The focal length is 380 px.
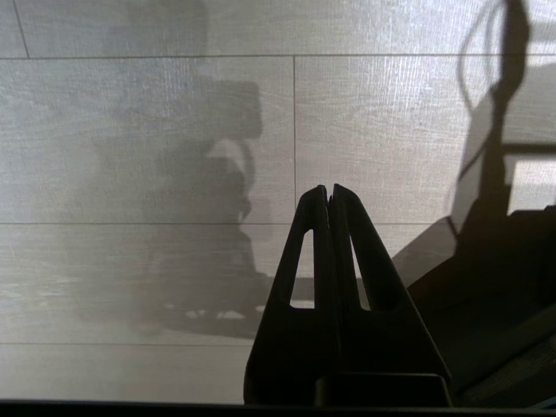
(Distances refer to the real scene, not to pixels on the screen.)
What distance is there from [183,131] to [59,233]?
8.62 inches

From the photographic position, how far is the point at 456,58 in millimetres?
380

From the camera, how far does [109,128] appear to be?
435 millimetres

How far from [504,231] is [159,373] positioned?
0.526 meters

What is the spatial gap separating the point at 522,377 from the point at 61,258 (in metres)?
0.528

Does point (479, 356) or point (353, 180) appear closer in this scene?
point (479, 356)

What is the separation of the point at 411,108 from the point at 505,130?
109mm

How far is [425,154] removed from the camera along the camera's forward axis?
0.421 meters

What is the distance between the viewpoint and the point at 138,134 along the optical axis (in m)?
0.434

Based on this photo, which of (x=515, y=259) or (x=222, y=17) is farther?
(x=515, y=259)

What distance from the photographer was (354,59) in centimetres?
38.8

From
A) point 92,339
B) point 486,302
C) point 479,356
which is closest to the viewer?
point 479,356

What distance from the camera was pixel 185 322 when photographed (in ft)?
1.757

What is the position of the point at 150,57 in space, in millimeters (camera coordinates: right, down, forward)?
(-132, -158, 402)

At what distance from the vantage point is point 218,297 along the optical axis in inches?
20.22

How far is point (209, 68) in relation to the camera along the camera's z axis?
0.402 meters

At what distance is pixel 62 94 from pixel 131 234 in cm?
17.6

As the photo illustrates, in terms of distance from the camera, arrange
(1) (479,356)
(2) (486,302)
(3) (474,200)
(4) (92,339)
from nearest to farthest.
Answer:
(1) (479,356)
(3) (474,200)
(2) (486,302)
(4) (92,339)

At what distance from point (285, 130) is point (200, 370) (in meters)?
0.385

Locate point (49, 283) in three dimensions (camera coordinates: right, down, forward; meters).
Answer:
(-0.311, 0.102, 0.526)

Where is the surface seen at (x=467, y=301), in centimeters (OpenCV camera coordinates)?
(25.1, 12.3, 48.9)

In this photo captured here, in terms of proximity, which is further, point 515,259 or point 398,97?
point 515,259

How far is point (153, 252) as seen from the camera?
0.493m
